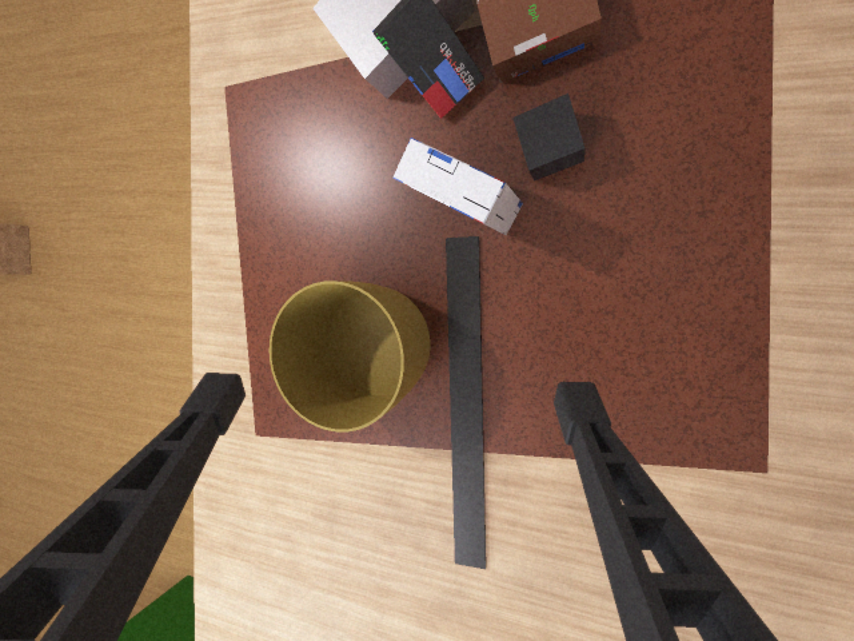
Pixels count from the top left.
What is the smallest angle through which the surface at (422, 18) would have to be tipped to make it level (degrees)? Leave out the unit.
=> 48
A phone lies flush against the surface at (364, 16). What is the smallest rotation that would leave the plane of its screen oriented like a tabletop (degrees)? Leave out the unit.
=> 0
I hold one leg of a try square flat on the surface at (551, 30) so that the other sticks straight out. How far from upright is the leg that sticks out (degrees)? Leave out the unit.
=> 1
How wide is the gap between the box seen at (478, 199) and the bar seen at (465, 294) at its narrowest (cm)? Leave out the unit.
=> 1
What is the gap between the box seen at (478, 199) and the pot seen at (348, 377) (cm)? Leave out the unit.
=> 8
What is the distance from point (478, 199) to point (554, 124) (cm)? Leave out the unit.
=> 9
